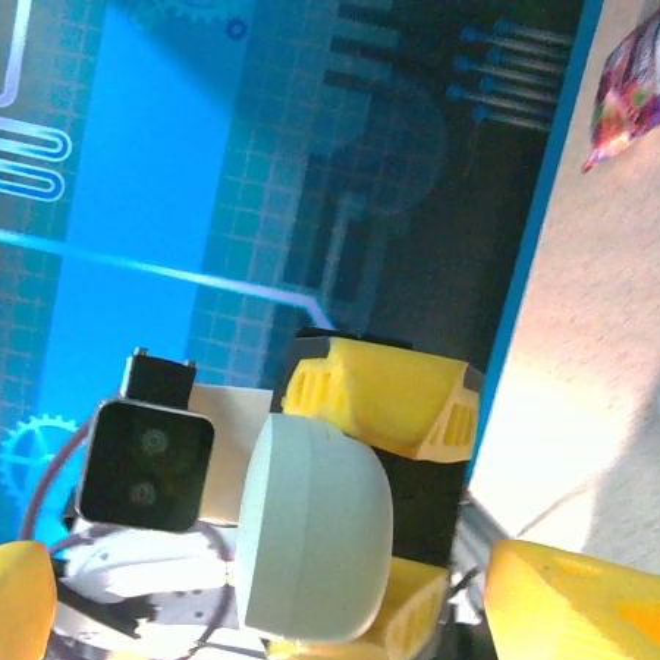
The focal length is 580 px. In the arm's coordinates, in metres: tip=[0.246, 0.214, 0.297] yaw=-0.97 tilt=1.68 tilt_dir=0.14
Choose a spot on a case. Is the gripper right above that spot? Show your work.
Case: at (319, 528)
Spot straight below the gripper: (302, 579)
Gap right in the picture ≈ 0.008 m
Gap up in the picture ≈ 0.006 m
Picture right, in the arm's axes = (cos(yaw), sin(yaw)) = (cos(-0.97), sin(-0.97)) = (0.565, -0.825)
Picture up, in the arm's axes = (-sin(yaw), cos(yaw)) = (0.825, 0.565)
Move = gap right · picture right + gap up · picture up = 0.008 · (0.565, -0.825) + 0.006 · (0.825, 0.565) = (0.009, -0.003) m
Goal = tip + move = (0.246, 0.214) + (0.009, -0.003) = (0.255, 0.211) m
Length of the move = √(0.009² + (-0.003)²) = 0.009 m
Lined up (within 0.02 m)? 0.009 < 0.02, so yes
